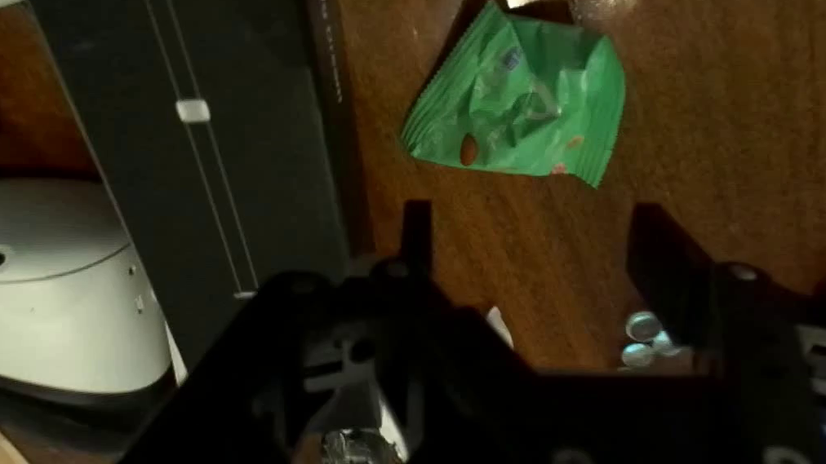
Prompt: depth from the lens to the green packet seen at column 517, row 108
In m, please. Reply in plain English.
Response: The camera sees the green packet seen at column 517, row 108 at a depth of 0.238 meters.

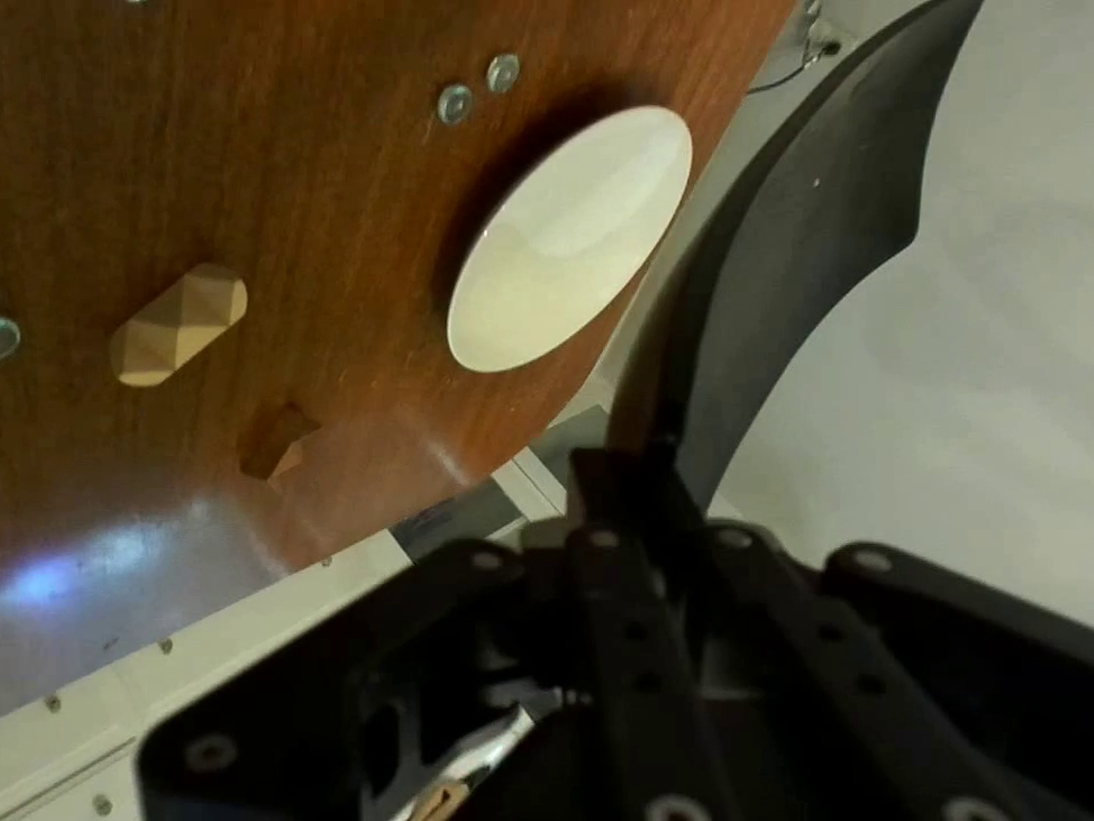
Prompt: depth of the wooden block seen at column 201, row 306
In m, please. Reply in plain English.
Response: The camera sees the wooden block seen at column 201, row 306 at a depth of 0.405 meters.

